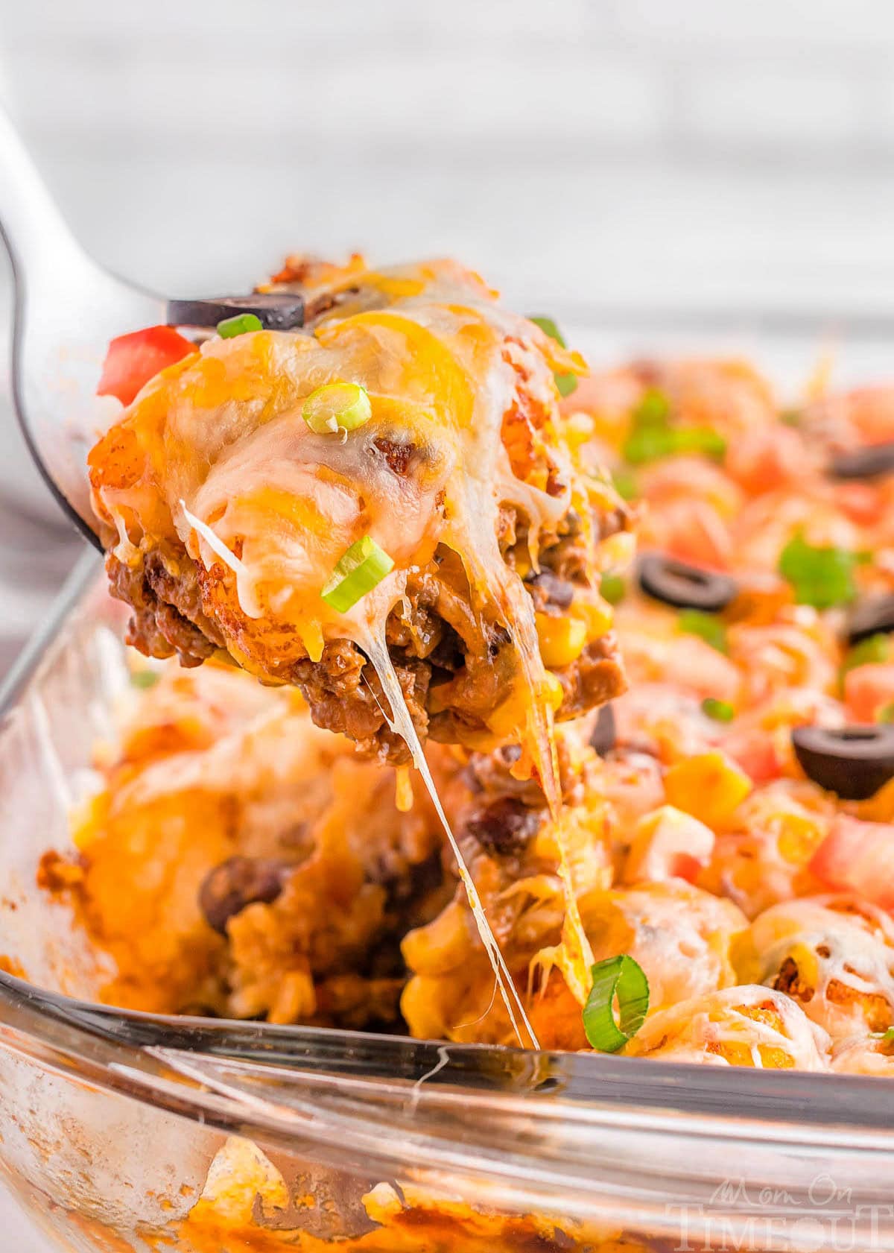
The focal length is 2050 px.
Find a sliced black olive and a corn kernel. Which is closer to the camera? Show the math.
Sliced black olive: pixel (235, 305), depth: about 25.3 cm
Corn kernel: pixel (706, 787), depth: about 28.4 cm
Comparison: 25.3 < 28.4
Answer: sliced black olive
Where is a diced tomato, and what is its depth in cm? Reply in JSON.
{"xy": [141, 360], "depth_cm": 24.9}
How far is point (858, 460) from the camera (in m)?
0.422
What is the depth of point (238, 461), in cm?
22.4
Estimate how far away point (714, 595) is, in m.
0.361
